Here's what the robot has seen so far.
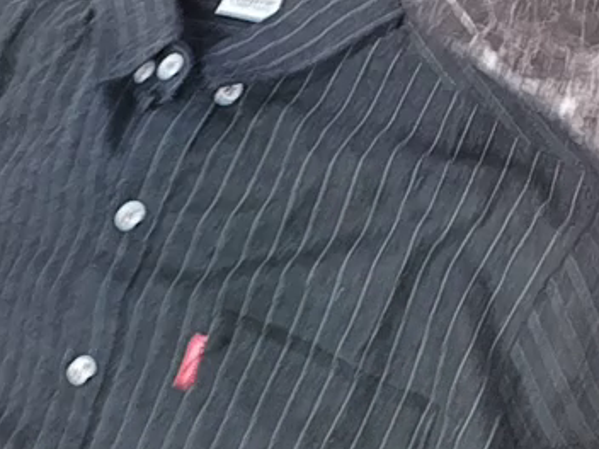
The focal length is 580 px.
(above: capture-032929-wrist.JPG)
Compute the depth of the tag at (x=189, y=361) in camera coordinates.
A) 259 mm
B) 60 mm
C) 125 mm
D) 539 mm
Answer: A
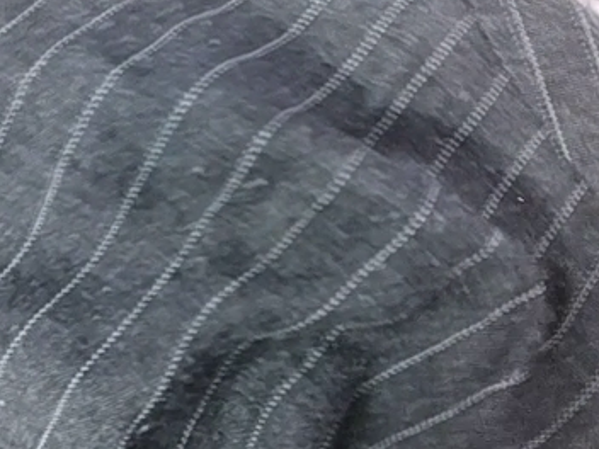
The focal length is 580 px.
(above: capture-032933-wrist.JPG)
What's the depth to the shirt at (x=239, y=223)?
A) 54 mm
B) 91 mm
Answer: B
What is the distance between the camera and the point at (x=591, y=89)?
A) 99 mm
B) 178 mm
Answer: A
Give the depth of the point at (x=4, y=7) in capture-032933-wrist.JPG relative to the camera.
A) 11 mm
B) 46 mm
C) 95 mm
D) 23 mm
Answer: C
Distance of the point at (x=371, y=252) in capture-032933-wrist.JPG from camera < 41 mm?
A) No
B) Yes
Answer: A
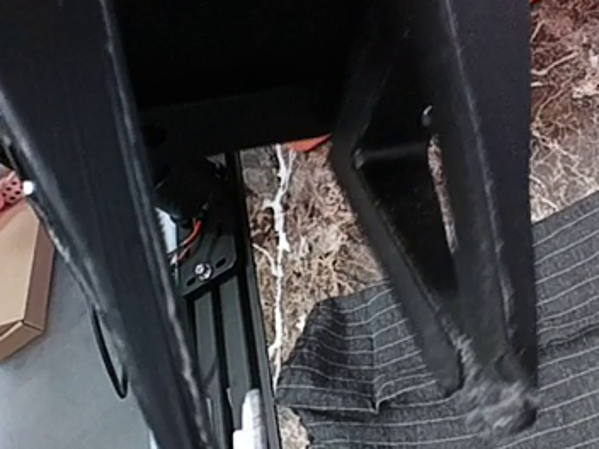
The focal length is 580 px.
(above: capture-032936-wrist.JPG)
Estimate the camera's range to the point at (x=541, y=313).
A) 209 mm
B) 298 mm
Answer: B
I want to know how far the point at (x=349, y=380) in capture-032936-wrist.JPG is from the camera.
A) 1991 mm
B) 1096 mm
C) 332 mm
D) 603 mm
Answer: C
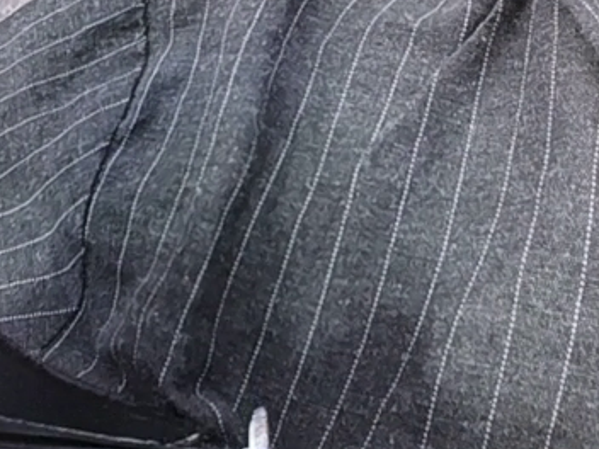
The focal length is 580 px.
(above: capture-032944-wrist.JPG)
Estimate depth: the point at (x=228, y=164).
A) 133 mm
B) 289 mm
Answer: A
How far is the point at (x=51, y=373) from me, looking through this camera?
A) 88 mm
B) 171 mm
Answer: A
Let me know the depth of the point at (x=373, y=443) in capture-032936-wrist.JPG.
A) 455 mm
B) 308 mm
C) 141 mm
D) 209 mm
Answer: B
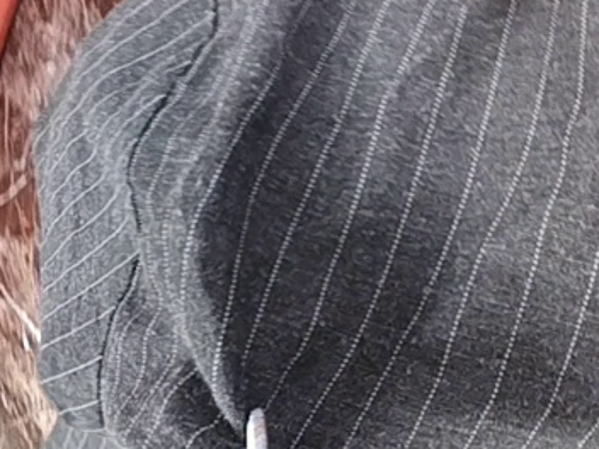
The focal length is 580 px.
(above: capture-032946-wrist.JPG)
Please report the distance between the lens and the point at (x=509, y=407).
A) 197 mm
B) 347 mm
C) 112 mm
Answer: C
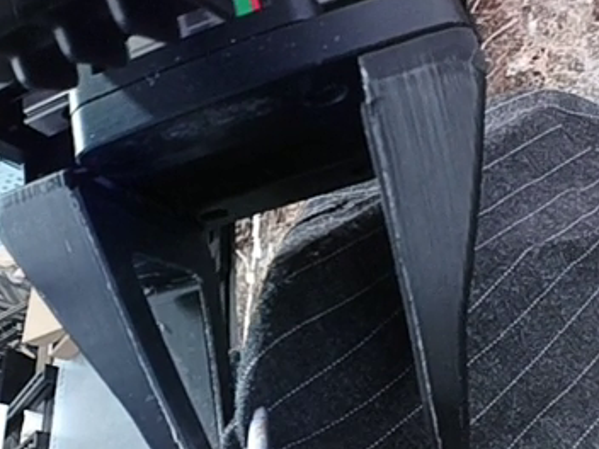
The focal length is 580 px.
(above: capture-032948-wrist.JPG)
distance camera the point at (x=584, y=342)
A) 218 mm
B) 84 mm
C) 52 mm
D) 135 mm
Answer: D
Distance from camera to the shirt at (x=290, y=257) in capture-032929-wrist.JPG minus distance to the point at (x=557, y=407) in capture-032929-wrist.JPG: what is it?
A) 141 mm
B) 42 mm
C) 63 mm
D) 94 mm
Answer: B
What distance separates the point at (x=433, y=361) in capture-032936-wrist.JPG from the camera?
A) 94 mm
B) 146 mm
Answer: A
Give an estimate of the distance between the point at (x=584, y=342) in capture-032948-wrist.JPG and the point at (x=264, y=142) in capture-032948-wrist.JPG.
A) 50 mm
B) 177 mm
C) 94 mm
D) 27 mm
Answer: C
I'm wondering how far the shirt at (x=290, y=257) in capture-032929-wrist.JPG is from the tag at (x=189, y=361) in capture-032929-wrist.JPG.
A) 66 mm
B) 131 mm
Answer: A
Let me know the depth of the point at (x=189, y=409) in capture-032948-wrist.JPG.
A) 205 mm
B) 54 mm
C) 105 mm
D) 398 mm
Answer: C
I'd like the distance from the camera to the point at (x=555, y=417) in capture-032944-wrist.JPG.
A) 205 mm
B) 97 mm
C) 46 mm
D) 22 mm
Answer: B
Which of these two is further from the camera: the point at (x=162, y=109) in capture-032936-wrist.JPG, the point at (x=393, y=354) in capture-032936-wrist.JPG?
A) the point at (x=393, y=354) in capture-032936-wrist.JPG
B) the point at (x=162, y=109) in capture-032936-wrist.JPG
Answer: A
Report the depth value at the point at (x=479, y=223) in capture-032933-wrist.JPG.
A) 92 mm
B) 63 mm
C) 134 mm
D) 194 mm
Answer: A
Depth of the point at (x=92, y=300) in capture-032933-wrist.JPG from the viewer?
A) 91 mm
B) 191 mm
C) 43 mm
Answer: A
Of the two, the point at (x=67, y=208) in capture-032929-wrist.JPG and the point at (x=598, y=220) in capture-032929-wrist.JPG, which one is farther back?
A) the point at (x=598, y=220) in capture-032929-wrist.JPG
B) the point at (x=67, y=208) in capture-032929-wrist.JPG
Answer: B
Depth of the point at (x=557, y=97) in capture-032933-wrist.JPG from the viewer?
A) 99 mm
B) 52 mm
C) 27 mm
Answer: A
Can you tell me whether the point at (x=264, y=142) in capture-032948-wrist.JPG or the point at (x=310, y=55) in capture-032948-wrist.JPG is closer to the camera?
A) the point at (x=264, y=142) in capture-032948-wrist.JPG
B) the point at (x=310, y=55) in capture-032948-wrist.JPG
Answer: B
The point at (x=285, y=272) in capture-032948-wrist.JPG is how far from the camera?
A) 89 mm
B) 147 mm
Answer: B
